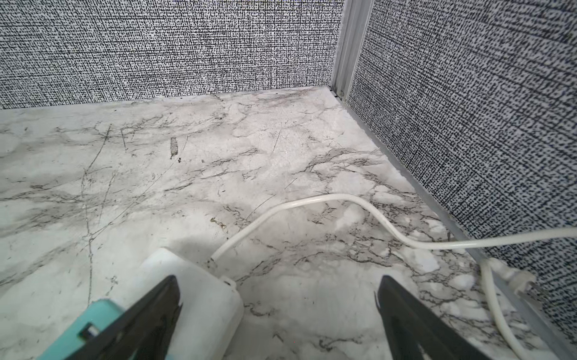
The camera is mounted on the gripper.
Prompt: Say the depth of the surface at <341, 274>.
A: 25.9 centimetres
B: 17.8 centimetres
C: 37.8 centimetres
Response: B

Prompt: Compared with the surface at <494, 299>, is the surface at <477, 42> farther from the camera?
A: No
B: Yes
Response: B

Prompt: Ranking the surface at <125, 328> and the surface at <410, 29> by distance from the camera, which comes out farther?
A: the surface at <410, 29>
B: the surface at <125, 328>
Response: A

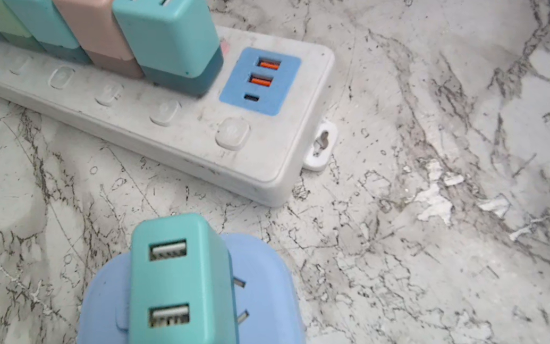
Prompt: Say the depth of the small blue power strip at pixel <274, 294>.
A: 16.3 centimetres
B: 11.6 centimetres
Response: B

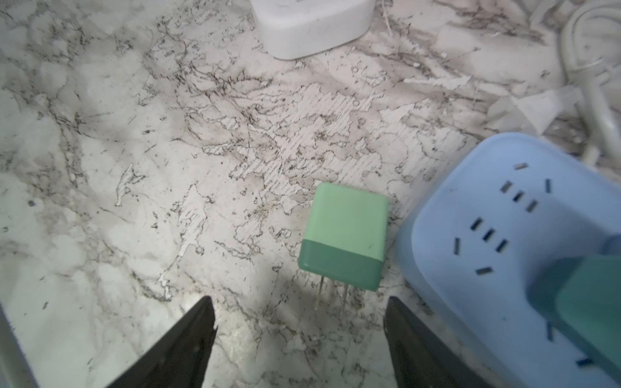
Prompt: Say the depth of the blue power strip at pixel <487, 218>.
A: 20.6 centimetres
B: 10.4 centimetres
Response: B

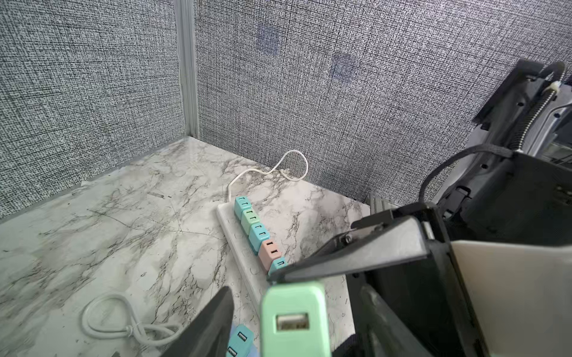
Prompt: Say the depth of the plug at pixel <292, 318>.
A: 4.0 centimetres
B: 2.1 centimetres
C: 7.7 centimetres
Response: C

